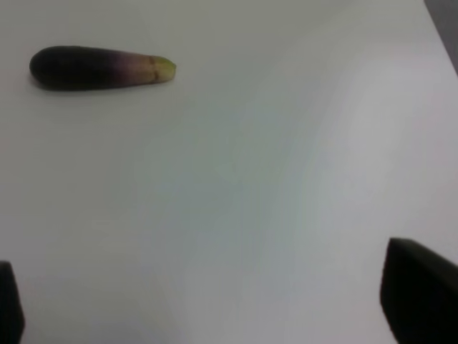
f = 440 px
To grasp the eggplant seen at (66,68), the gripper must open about 4.2 centimetres.
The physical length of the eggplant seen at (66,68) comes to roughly 15.5 centimetres.
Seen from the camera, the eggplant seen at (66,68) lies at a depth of 46.7 centimetres.
